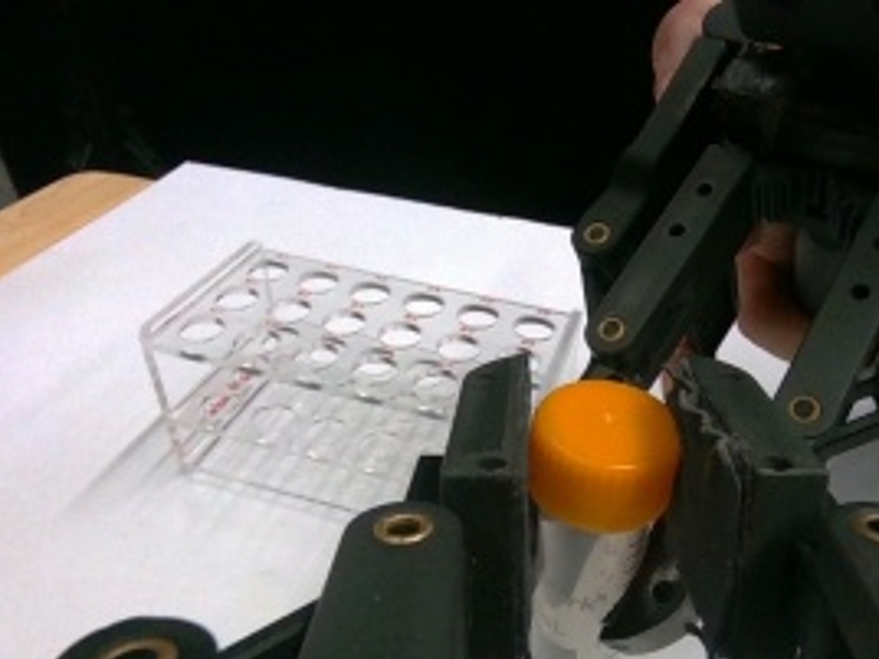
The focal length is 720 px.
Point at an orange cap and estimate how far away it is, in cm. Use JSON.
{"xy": [605, 437], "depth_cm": 9.7}
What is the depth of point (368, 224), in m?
0.494
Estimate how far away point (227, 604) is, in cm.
26.0
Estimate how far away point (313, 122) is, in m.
1.139
